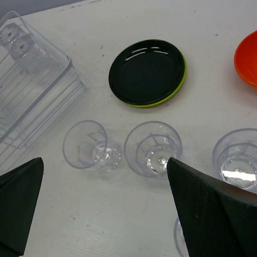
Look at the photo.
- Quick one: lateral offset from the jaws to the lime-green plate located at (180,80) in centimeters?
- right 13.6 centimetres
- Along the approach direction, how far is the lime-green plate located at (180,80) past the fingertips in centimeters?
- 23.1 centimetres
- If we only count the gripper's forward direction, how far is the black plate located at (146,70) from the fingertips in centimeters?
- 28.2 centimetres
